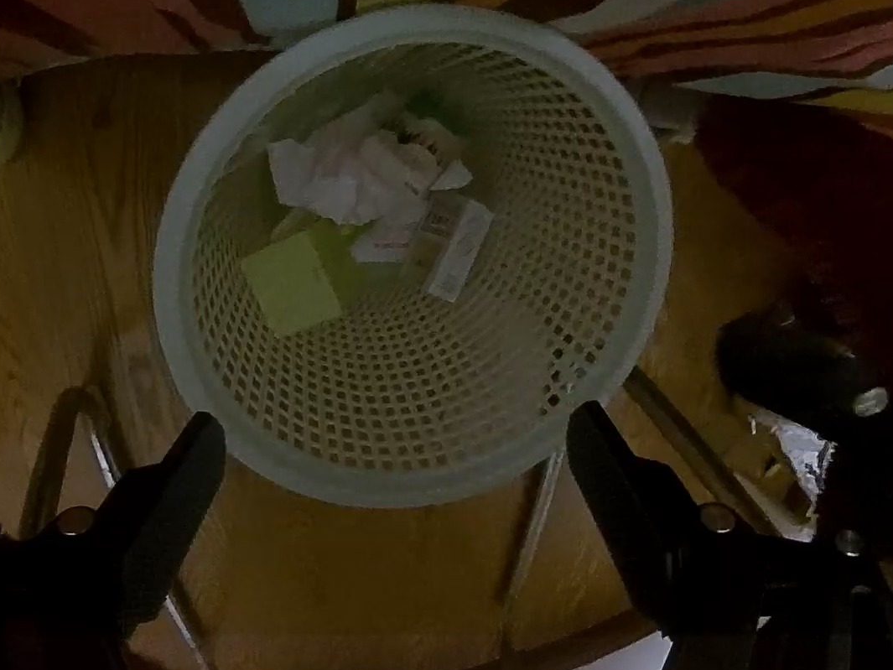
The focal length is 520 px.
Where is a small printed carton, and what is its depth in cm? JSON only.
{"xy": [458, 246], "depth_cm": 37.7}
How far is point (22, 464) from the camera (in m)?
0.415
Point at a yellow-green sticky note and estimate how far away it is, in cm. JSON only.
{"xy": [290, 279], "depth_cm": 30.5}
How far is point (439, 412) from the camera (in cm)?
31.5
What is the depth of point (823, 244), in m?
0.268
